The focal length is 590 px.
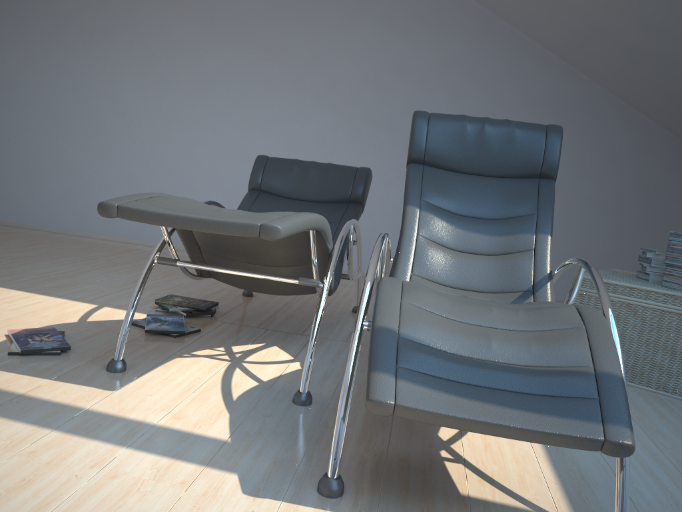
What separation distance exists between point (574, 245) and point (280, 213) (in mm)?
3763

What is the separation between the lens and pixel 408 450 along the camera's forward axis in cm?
195

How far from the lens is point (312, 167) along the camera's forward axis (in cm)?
365

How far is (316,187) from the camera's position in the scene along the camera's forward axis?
360 cm

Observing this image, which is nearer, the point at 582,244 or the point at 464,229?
the point at 464,229

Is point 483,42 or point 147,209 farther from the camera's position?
point 483,42

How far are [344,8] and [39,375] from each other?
13.8ft

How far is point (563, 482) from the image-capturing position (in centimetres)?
186

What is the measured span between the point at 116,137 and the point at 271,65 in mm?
1660

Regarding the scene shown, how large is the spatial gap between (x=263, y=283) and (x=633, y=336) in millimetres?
1882

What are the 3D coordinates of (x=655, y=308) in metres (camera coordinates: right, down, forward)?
(1.56, 0.26, 2.93)

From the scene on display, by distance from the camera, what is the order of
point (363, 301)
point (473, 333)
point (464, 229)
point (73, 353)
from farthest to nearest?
point (464, 229)
point (73, 353)
point (363, 301)
point (473, 333)

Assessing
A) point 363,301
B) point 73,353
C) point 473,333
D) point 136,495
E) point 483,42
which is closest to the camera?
point 136,495

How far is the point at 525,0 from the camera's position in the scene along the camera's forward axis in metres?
4.36

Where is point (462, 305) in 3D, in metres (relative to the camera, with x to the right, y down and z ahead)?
(0.38, 0.15, 1.83)

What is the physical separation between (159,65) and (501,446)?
4.83 metres

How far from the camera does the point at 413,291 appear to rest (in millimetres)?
1850

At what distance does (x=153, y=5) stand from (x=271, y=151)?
68.9 inches

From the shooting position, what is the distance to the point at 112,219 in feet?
19.0

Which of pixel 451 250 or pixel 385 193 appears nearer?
pixel 451 250

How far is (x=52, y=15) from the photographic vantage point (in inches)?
223

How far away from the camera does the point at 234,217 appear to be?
2.00 metres

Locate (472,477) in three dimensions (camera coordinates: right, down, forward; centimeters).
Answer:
(40, 68, 181)
